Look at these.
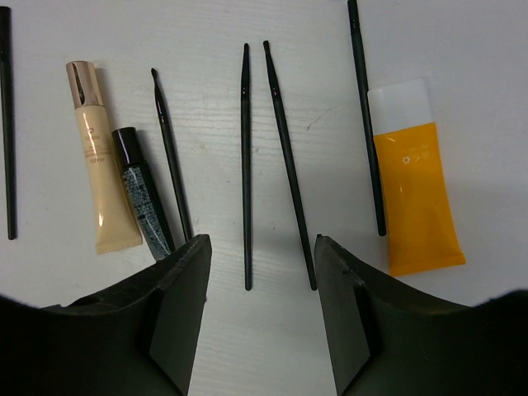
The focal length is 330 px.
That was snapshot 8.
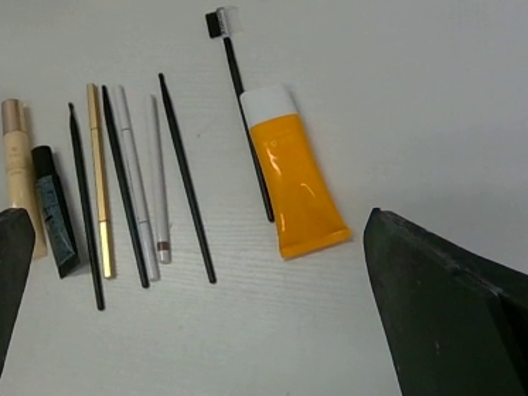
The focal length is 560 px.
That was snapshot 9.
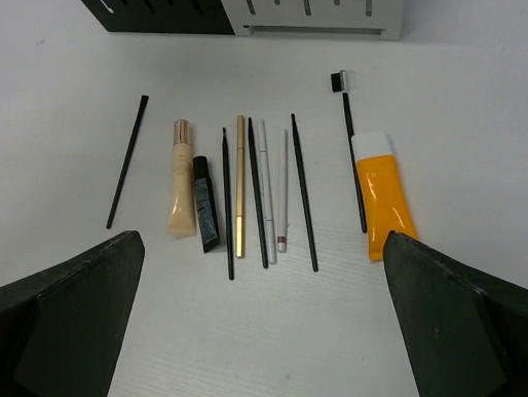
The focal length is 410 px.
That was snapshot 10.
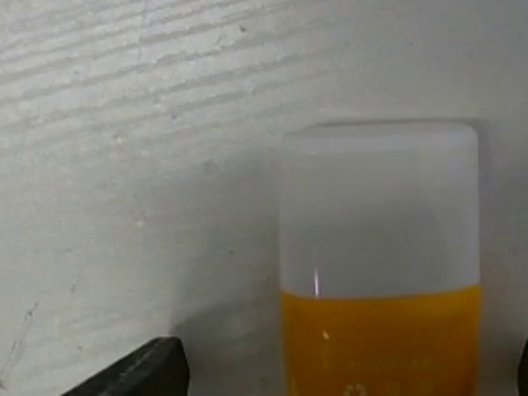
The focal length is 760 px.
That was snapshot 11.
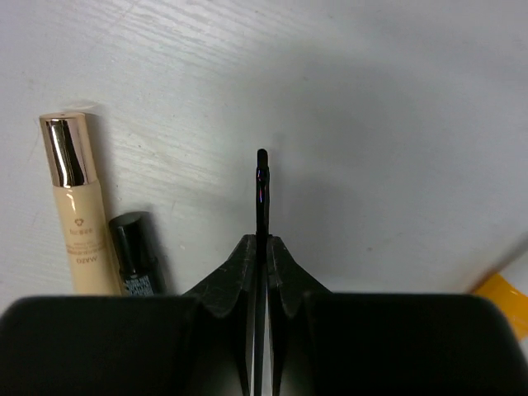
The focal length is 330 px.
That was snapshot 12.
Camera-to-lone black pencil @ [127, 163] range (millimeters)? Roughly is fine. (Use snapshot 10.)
450 millimeters
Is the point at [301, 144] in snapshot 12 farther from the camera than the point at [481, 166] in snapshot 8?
No
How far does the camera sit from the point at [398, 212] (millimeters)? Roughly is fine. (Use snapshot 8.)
193 millimeters
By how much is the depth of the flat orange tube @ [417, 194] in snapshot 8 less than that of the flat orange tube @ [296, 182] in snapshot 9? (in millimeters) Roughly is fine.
179 millimeters
